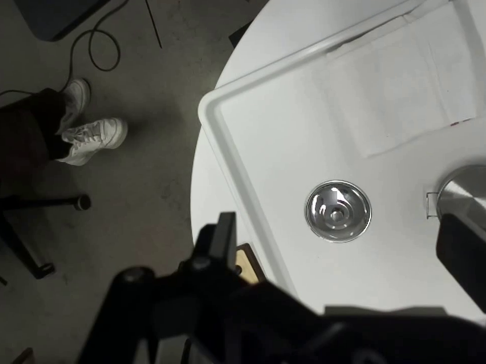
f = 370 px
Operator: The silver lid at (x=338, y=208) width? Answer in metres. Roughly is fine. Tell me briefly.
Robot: I'd put it at 0.09 meters.
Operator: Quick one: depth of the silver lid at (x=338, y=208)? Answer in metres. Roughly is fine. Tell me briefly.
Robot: It's 0.53 meters away.
